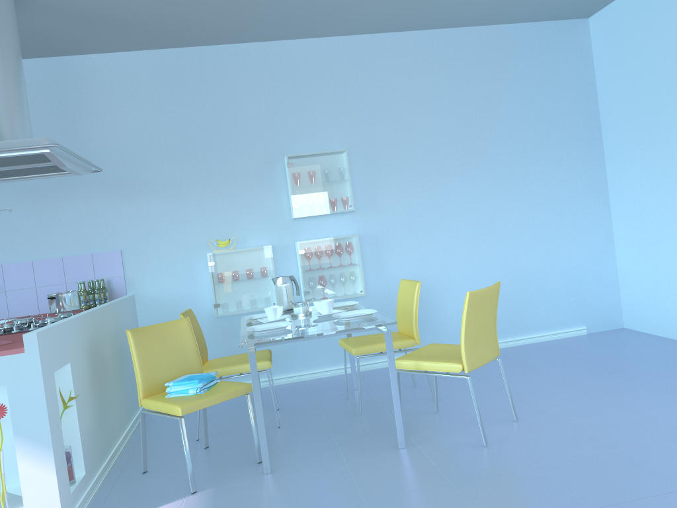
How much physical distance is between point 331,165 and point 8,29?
2.09 meters

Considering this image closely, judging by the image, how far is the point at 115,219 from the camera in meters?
4.12

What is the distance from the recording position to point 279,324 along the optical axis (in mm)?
3063

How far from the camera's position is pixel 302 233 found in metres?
4.33

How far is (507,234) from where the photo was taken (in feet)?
15.0

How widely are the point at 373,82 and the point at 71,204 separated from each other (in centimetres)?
235

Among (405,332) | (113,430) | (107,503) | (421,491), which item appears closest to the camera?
(421,491)

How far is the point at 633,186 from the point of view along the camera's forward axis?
439cm

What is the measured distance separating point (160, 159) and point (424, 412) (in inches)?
98.7

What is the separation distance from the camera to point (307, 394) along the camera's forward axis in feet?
12.9

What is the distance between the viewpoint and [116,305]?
356 cm

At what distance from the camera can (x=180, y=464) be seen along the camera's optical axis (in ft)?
9.49

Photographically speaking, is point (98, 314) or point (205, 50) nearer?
point (98, 314)

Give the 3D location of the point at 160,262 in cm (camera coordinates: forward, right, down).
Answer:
(418, -126, 6)

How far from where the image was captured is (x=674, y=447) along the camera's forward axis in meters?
2.37

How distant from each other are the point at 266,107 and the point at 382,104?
0.87 metres

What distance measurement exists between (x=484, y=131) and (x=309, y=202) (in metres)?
1.51

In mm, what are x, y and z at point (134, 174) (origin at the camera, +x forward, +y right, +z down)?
(4143, -1441, -563)

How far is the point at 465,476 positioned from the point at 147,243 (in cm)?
277

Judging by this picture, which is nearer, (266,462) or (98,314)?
(266,462)

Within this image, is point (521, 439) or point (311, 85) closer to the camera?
point (521, 439)

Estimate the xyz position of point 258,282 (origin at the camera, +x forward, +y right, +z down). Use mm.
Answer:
(4125, -561, 198)

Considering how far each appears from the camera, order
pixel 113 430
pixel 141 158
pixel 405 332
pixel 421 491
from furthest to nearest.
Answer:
pixel 141 158, pixel 405 332, pixel 113 430, pixel 421 491
